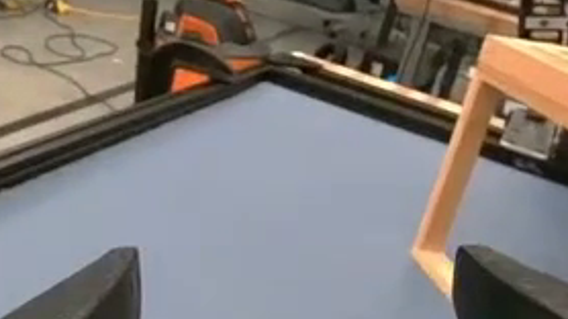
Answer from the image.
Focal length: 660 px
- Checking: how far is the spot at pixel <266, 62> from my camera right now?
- 85.0 cm
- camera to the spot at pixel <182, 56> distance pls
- 73.2 cm
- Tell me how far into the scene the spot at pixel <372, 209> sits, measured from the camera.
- 55.9 cm
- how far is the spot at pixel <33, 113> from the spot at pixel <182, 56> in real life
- 227.9 cm
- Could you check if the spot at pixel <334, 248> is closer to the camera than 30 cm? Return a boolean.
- false
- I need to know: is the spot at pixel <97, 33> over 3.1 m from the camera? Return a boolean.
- true
